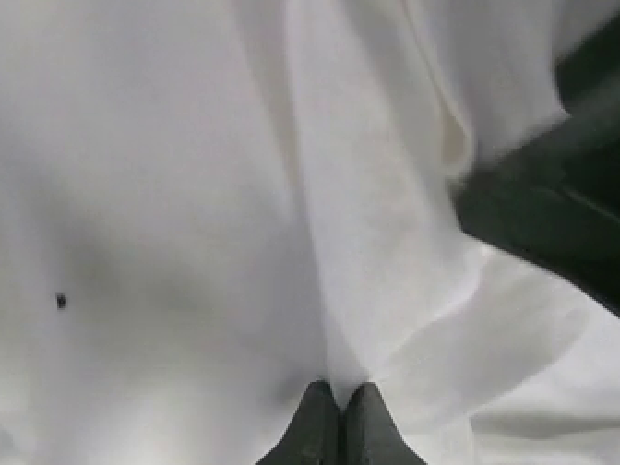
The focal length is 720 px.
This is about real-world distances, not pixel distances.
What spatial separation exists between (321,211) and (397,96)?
31mm

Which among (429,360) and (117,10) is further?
(429,360)

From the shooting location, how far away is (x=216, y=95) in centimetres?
15.7

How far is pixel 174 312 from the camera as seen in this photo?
0.176 m

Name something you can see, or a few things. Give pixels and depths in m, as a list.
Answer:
- white shirt [87, 143]: 0.155 m

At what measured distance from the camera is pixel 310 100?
0.161 m

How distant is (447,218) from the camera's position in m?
0.175

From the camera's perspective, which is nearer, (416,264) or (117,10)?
(117,10)

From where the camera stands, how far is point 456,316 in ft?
0.622

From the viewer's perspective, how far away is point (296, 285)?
17.7 centimetres

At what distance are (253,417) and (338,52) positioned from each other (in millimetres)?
94

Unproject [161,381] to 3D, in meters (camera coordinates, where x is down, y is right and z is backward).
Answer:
(0.037, -0.037, -0.180)

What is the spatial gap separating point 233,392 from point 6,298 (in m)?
0.059

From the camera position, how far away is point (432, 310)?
0.605 feet

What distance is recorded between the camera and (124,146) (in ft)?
0.514

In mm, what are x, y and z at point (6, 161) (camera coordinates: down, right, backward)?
(-14, -62, -153)

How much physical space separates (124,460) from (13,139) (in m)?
0.084

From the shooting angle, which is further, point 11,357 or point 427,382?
point 427,382
